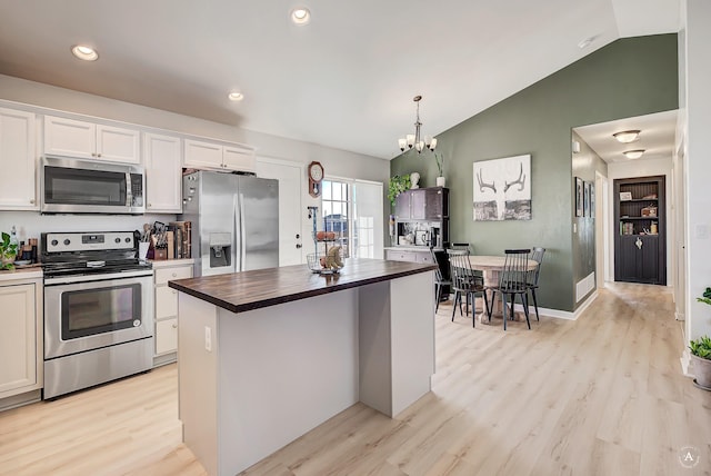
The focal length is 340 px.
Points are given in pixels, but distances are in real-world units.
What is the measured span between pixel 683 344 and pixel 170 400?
4.93 meters

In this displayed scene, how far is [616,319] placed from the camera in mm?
4602

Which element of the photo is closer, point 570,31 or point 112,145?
point 112,145

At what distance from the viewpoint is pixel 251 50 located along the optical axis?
9.91 ft

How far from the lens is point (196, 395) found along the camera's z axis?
1871 mm

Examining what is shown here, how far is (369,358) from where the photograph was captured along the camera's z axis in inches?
96.7

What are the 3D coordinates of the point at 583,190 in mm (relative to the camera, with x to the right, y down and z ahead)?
(3468, -717, 5219)

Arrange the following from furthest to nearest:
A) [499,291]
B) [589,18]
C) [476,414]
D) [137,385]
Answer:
[499,291]
[589,18]
[137,385]
[476,414]

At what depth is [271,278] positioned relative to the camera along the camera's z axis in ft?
6.97

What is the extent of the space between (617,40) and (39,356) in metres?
6.71

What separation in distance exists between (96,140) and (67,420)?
7.31ft

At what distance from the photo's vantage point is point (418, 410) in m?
2.40

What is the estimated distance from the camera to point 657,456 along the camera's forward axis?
1882 mm

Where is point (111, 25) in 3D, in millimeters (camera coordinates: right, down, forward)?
(-1773, -1547, 2498)

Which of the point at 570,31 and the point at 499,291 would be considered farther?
the point at 499,291

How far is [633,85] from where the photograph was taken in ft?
13.8

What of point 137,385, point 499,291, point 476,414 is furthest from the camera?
point 499,291

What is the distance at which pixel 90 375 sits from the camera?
108 inches

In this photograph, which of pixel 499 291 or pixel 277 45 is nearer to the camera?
pixel 277 45

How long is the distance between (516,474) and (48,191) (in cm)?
383

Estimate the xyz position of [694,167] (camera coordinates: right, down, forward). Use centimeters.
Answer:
(280, -58, 284)

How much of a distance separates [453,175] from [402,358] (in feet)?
13.5

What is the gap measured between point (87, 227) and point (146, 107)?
52.6 inches
